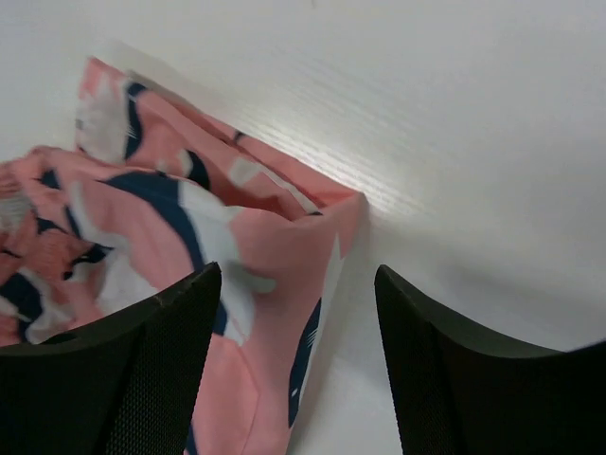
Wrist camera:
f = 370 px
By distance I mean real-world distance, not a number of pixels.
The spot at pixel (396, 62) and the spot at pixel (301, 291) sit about 138 millimetres from each other.
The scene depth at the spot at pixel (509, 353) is 64 millimetres.
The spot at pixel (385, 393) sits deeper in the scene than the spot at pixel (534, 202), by 29 millimetres.
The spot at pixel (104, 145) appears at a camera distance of 240 millimetres.
